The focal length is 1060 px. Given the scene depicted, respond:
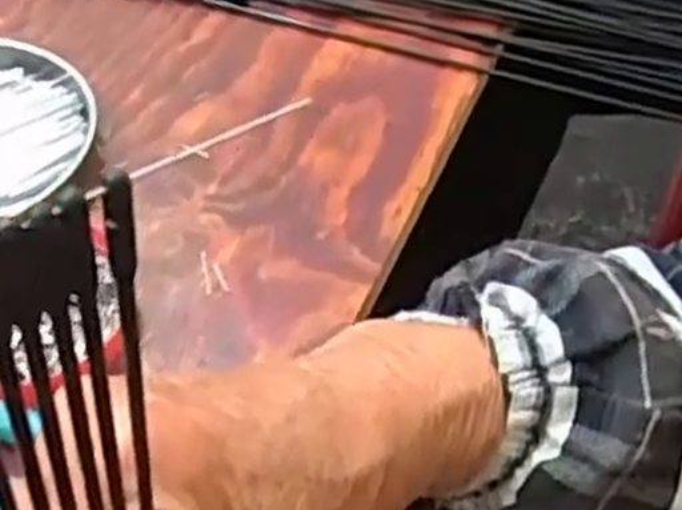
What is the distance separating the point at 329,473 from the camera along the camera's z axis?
238mm

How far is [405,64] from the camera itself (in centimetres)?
52.2

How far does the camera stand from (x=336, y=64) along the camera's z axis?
516 millimetres

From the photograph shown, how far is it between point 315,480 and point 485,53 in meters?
0.334

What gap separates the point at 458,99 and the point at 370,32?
67mm

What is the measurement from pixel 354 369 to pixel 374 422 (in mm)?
17

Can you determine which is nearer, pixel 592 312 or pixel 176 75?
pixel 592 312

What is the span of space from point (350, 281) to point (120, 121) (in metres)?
0.140

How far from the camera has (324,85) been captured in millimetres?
505

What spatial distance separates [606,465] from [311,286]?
0.567 ft

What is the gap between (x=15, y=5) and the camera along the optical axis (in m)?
0.549

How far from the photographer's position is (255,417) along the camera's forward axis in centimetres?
23.5

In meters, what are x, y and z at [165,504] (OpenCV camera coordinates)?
(-0.034, 0.048, 0.215)

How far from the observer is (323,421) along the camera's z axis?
244mm

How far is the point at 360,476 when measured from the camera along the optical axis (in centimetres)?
24.3

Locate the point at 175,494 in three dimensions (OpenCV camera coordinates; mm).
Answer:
(-32, 46, 216)

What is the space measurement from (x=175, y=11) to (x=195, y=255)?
0.572 ft

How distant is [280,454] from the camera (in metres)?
0.232

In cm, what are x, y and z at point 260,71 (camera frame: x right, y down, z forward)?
(-4.0, -9.0, 51.3)
